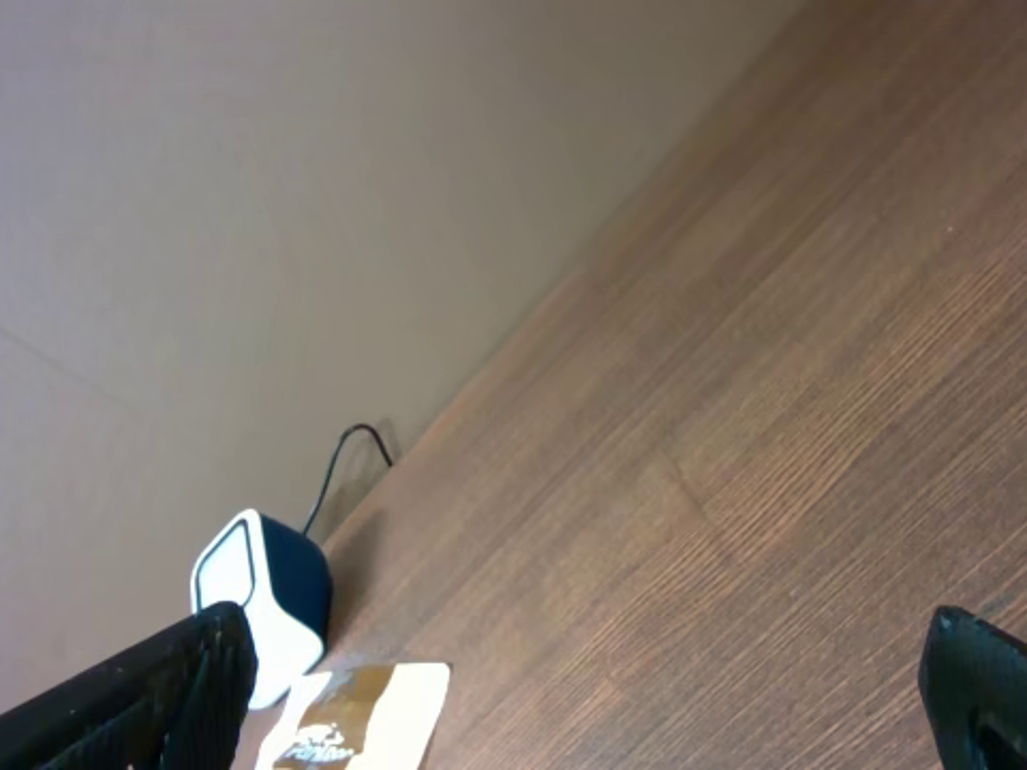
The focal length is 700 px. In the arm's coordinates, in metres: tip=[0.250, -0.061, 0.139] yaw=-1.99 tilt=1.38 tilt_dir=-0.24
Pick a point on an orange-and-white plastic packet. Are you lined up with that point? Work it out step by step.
Orange-and-white plastic packet: pixel (360, 717)
Where the gripper would land if lowered straight down: below the image
Error right in the image ≈ -0.329 m
Error up in the image ≈ 0.140 m
Image right, in the arm's axes = (cos(yaw), sin(yaw)) = (cos(-1.99), sin(-1.99)) = (-0.407, -0.913)
Image up, in the arm's axes = (-sin(yaw), cos(yaw)) = (0.913, -0.407)
Move = error right * image right + error up * image up = -0.329 * (-0.407, -0.913) + 0.140 * (0.913, -0.407) = (0.262, 0.243) m
New position = tip + move = (0.250, -0.061) + (0.262, 0.243) = (0.512, 0.182) m
Length of the move = sqrt(0.262^2 + 0.243^2) = 0.357 m
Lined up (within 0.02 m)? 0.357 >= 0.02, so no
